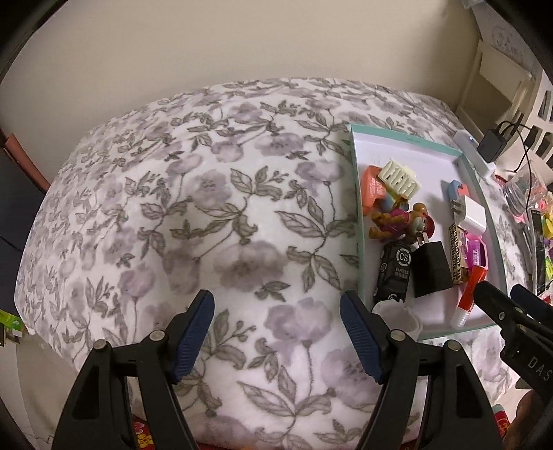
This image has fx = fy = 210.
Estimate, in the real 3D scene, the distance from the spot at (233, 342) to the spot at (324, 322). Answer in millimeters. Number only.
Answer:
93
From the spot at (446, 239), how far is the spot at (352, 215), in millimeters? Number only.
Answer:
138
How far from the spot at (335, 259) is the spot at (424, 353), in millimeters? Number only.
Answer:
163
So how far away from us is the spot at (324, 322) in this picture, in millimeters? Number only.
Answer:
194
I'd like the distance from the camera to the spot at (335, 259). Answer in millimeters. Number only.
Answer:
222
From this vantage point, how far off is the spot at (446, 239), in millimeters? Number only.
Answer:
213
